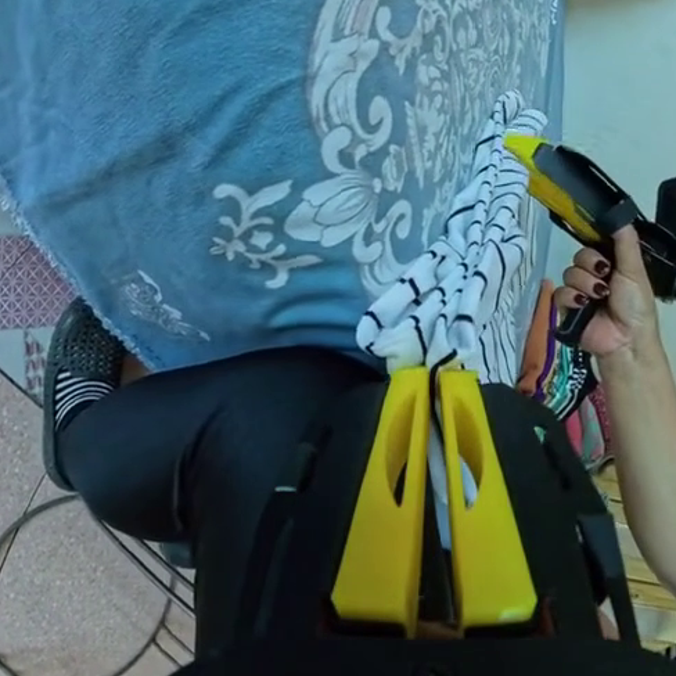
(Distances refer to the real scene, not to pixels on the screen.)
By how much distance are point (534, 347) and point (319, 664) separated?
136.9cm

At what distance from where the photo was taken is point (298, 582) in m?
0.064

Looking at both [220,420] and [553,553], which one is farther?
[220,420]

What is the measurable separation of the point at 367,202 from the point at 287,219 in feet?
0.139

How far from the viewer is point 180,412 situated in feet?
0.941

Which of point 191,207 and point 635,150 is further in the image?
point 635,150

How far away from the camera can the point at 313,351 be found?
0.903 ft

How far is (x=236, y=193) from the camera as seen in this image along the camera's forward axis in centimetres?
18.0

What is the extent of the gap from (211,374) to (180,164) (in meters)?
0.166

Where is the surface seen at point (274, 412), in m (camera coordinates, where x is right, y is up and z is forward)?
(-0.042, -0.047, 0.253)

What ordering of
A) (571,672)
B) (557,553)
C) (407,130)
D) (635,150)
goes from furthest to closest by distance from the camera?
(635,150), (407,130), (557,553), (571,672)

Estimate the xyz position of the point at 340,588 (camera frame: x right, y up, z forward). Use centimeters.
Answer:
(-0.2, -4.4, 6.2)

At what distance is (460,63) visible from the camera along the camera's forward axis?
272mm

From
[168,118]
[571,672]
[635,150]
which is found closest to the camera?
[571,672]

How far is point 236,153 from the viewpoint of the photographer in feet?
0.542

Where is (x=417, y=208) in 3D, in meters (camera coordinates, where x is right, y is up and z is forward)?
(0.048, 0.084, 0.241)

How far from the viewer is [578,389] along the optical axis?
111.0 centimetres

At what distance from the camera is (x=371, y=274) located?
0.739 feet

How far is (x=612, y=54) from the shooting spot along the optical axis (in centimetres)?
79.5

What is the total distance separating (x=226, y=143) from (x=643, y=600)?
2575 millimetres

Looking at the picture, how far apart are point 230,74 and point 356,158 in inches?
2.86

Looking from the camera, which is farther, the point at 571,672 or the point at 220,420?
the point at 220,420

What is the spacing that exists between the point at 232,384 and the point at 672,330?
6.168ft
